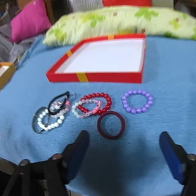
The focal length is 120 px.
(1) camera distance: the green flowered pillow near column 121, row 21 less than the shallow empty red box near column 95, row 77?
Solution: No
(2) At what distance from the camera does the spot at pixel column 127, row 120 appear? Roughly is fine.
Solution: About 0.20 m.
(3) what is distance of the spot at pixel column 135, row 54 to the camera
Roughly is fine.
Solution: About 0.33 m.
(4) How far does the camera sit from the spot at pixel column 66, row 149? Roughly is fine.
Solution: Somewhere near 0.09 m.
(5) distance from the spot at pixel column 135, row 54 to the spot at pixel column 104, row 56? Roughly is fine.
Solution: Estimated: 0.09 m.
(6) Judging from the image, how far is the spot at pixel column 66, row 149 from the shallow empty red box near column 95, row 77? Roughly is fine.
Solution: Close to 0.21 m.
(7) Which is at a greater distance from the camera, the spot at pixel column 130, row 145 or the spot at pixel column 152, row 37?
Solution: The spot at pixel column 152, row 37, I'd say.
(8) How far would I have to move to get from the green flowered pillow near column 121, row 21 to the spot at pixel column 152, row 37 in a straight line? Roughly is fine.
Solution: Estimated: 0.15 m.
